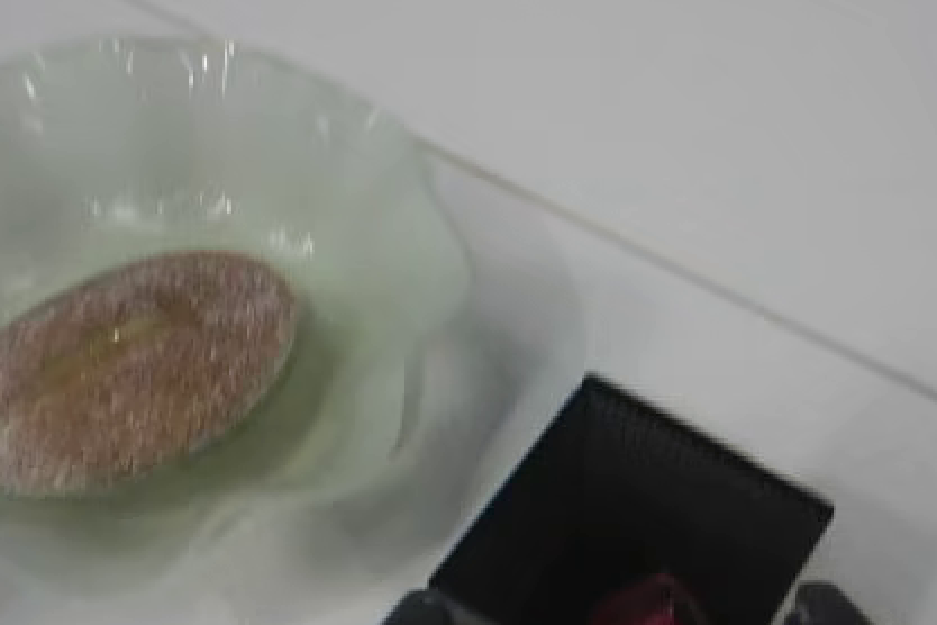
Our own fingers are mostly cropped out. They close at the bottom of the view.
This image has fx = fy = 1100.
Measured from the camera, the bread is 32.7 cm away.
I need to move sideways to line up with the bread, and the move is 13.5 cm to the left.
